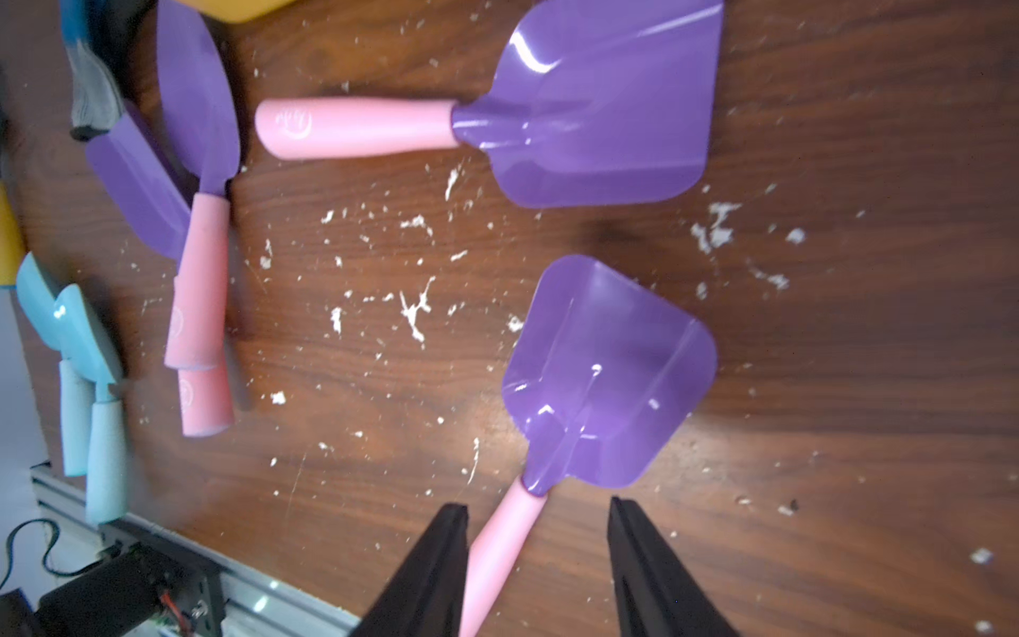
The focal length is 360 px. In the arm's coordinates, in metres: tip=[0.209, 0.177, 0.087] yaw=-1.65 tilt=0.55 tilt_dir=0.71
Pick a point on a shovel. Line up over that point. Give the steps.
Shovel: at (589, 125)
Where the gripper would land: (587, 429)
Gap right in the picture ≈ 0.001 m
Gap up in the picture ≈ 0.118 m
Picture right, in the arm's axes = (cos(yaw), sin(yaw)) = (cos(-1.65), sin(-1.65)) = (-0.079, -0.997)
Picture up, in the arm's axes = (-sin(yaw), cos(yaw)) = (0.997, -0.079)
Move = gap right * picture right + gap up * picture up = 0.001 * (-0.079, -0.997) + 0.118 * (0.997, -0.079) = (0.118, -0.010) m
New position = tip + move = (0.209, 0.177) + (0.118, -0.010) = (0.327, 0.167) m
Distance to move = sqrt(0.118^2 + (-0.010)^2) = 0.118 m
Already lined up (within 0.02 m)? 0.118 >= 0.02, so no
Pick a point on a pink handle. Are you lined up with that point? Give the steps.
Pink handle: at (316, 127)
Where the gripper would land: (587, 429)
Gap right in the picture ≈ -0.130 m
Gap up in the picture ≈ 0.131 m
Picture right, in the arm's axes = (cos(yaw), sin(yaw)) = (cos(-1.65), sin(-1.65)) = (-0.079, -0.997)
Picture up, in the arm's axes = (-sin(yaw), cos(yaw)) = (0.997, -0.079)
Move = gap right * picture right + gap up * picture up = -0.130 * (-0.079, -0.997) + 0.131 * (0.997, -0.079) = (0.141, 0.119) m
New position = tip + move = (0.209, 0.177) + (0.141, 0.119) = (0.350, 0.296) m
Distance to move = sqrt(0.141^2 + 0.119^2) = 0.185 m
Lined up (within 0.02 m)? 0.185 >= 0.02, so no
